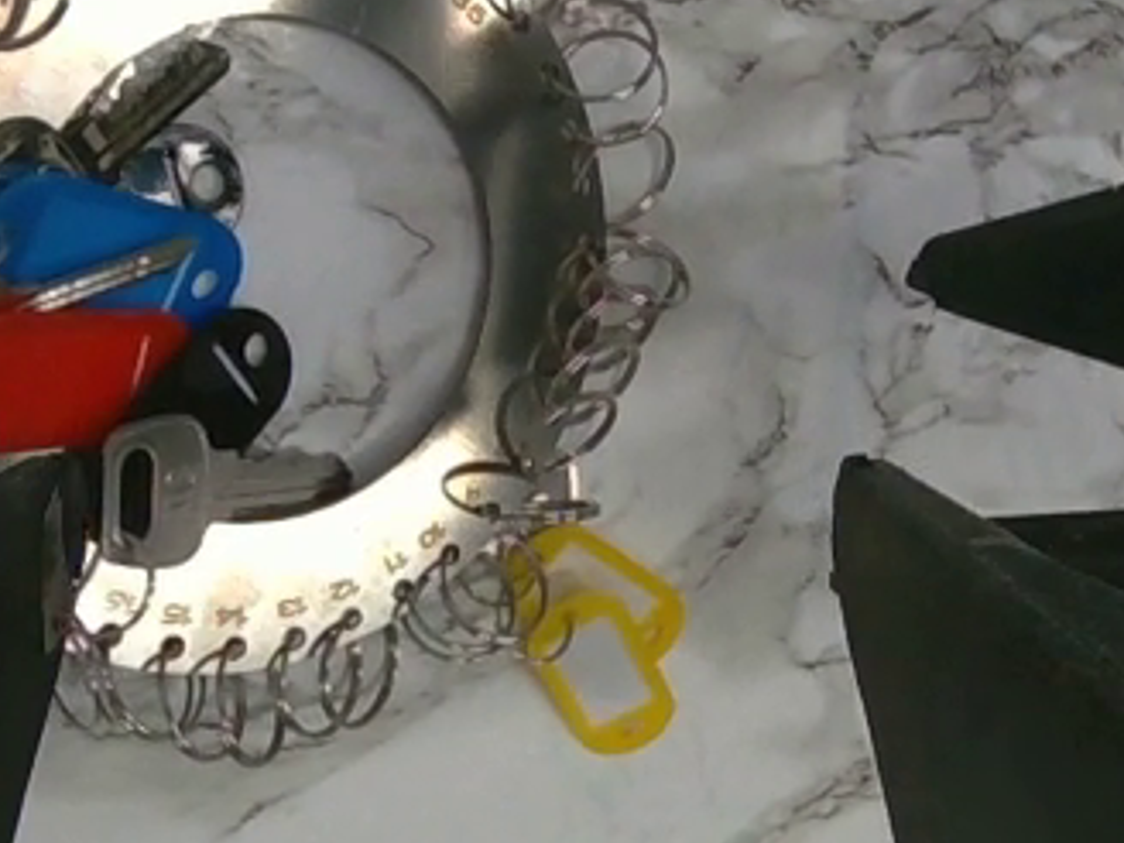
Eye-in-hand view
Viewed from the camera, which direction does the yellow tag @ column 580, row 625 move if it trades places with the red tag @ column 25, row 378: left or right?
left
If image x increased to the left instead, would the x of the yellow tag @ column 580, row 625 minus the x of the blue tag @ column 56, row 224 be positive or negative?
negative
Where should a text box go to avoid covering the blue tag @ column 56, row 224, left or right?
right
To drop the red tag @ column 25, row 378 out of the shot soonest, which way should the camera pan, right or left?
right
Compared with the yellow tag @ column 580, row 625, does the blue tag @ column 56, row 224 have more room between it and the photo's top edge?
no
